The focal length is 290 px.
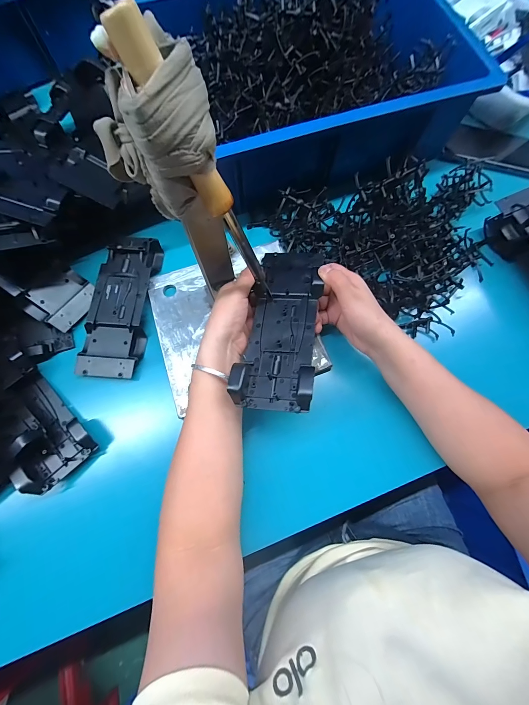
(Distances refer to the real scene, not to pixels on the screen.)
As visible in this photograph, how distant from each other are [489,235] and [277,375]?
0.369m

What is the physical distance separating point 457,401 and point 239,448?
0.729 feet

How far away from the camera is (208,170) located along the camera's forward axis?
20.4 cm

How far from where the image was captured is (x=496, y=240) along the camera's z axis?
0.399 m

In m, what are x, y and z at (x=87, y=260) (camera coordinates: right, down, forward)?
(-0.245, -0.127, 0.409)

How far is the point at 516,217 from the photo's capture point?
36.9 cm

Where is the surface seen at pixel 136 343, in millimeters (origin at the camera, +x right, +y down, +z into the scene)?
(-163, -11, 374)

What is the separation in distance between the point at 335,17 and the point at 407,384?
45.5cm

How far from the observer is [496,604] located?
0.618ft

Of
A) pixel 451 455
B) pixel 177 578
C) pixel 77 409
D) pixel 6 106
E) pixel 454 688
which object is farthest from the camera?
pixel 6 106

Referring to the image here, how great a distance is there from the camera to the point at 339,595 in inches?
8.59

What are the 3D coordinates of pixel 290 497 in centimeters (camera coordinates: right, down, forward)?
(3.1, 17.5, 35.5)

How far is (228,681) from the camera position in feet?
0.595

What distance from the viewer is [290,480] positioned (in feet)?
1.191

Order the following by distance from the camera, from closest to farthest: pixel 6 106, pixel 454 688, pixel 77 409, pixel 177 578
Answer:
pixel 454 688, pixel 177 578, pixel 77 409, pixel 6 106

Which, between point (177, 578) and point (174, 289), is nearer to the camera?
point (177, 578)

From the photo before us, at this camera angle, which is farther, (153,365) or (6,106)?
(6,106)

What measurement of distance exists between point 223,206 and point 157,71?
8.1 cm

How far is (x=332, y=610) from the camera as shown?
20.8 cm

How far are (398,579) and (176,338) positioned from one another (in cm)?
32.5

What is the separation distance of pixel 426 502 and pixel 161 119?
586mm

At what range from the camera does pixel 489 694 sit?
15.8cm

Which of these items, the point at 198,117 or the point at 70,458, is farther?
the point at 70,458
